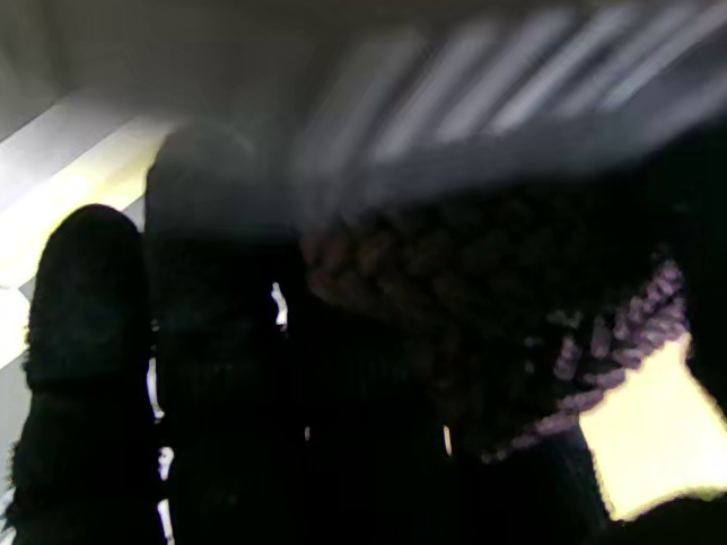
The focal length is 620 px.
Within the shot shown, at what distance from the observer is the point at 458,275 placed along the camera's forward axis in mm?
81

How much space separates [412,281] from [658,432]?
1.379ft

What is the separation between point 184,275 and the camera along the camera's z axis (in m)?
0.102

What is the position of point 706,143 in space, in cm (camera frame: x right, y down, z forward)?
(3.9, -1.5, 6.8)

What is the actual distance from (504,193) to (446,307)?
0.017 metres

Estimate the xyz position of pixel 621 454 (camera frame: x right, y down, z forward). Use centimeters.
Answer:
(17.7, 12.4, 42.8)

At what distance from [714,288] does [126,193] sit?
0.348 meters

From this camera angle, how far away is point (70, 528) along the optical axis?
3.81 inches

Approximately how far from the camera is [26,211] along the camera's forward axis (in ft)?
1.146

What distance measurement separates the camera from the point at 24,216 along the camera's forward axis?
34.9 centimetres

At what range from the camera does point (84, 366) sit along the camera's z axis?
103 mm

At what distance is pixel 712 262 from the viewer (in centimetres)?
6.5

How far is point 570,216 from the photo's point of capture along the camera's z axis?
79 millimetres

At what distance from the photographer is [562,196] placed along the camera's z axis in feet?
0.257

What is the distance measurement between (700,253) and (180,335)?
0.248 ft

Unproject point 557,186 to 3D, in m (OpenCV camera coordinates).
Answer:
(0.025, -0.011, 0.078)
